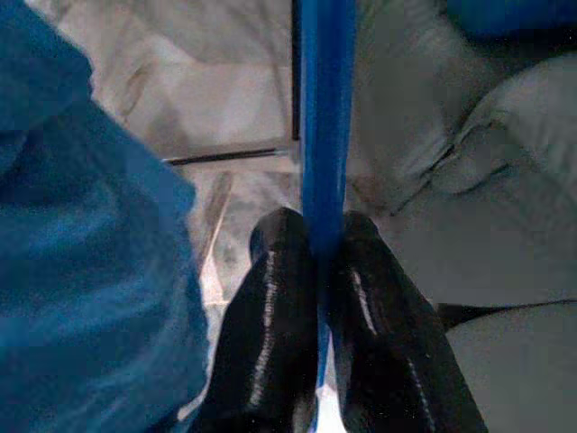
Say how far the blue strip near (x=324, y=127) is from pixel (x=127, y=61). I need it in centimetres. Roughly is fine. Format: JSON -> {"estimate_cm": 101}
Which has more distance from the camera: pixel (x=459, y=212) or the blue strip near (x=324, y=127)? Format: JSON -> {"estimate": "pixel (x=459, y=212)"}
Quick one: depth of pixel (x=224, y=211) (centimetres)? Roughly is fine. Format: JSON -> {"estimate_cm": 83}
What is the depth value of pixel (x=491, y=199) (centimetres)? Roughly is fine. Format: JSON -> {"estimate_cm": 44}
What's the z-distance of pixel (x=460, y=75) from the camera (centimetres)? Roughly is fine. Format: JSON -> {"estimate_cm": 45}
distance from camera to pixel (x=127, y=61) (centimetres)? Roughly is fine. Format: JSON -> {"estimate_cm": 92}
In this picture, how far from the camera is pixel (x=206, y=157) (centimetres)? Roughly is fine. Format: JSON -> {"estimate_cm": 86}
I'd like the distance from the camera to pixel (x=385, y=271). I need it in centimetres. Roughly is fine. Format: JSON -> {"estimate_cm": 7}
